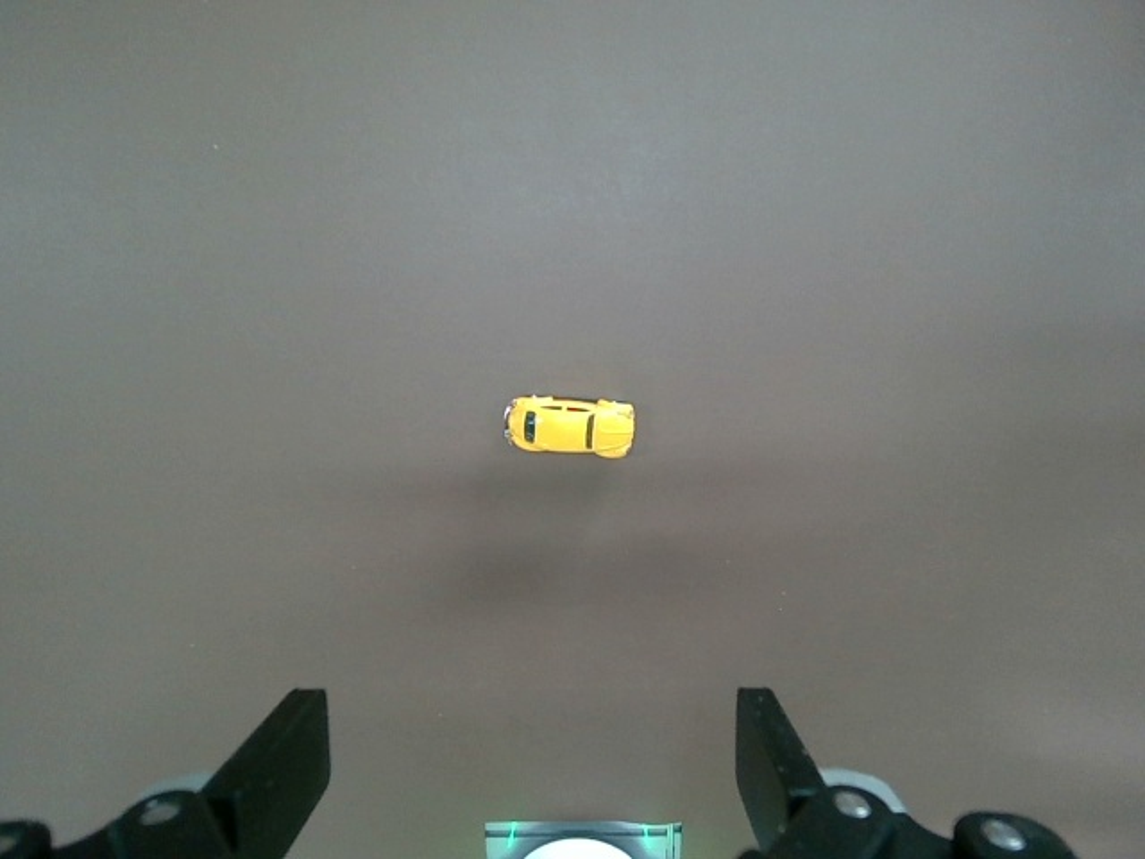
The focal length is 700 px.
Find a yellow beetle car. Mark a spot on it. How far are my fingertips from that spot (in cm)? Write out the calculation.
Where the fingertips would meet: pixel (534, 699), depth ≈ 16.4 cm
Yellow beetle car: pixel (542, 425), depth ≈ 56.9 cm
Forward = object depth − fingertip depth = 56.9 − 16.4 = 40.5 cm
Right of the fingertips ≈ -1.8 cm
Down from the fingertips ≈ -7.2 cm
Straight-line distance = √(forward² + right² + down²) = √(40.5² + (-1.8)² + (-7.2)²) = 41.2 cm
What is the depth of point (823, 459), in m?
0.606
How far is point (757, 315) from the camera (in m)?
0.582
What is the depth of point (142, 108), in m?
0.553
